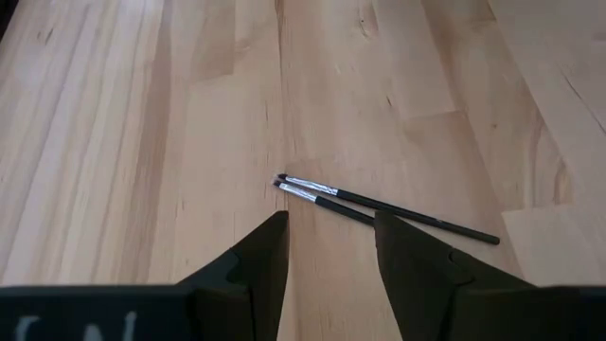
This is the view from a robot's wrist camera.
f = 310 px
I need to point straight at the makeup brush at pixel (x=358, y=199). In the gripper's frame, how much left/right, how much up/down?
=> right by 2.6 cm, down by 3.5 cm
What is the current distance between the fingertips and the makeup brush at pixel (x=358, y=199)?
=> 10.8 cm
